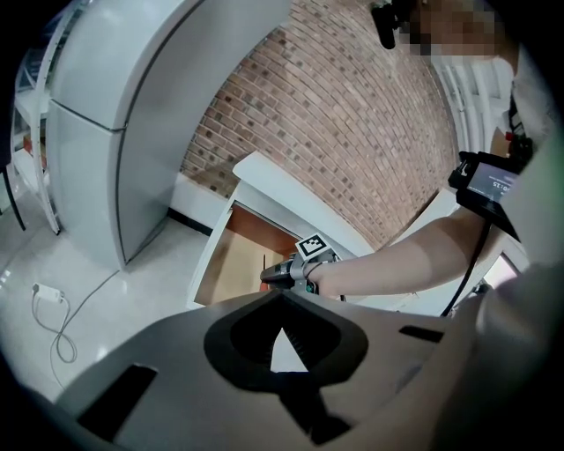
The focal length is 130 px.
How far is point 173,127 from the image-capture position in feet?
1.26

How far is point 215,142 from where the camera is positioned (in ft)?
2.25

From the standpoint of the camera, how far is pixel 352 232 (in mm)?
890

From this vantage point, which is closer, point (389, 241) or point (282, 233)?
point (282, 233)

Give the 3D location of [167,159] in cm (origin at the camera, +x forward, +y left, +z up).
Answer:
(49.8, 54.6, 31.8)

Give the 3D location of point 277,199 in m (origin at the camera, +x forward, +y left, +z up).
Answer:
(0.301, 0.006, 0.058)

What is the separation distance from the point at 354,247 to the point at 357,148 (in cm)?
73.7

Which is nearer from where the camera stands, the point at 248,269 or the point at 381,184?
the point at 248,269

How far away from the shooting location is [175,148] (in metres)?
0.51

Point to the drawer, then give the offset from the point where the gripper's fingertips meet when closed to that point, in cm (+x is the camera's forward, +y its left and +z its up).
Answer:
(231, 263), offset (29.3, 16.3, -7.1)

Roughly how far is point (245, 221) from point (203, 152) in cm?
63.9

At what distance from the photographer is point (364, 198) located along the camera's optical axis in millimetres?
1033

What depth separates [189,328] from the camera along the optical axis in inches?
1.91

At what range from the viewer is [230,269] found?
15.44 inches

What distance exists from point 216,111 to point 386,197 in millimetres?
1494

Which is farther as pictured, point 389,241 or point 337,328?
point 389,241

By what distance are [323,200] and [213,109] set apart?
96.5 cm

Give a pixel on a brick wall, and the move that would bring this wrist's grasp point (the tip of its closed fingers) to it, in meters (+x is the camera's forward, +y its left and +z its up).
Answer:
(352, 114), offset (0.545, -0.459, 0.767)

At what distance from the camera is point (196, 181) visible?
80.4cm
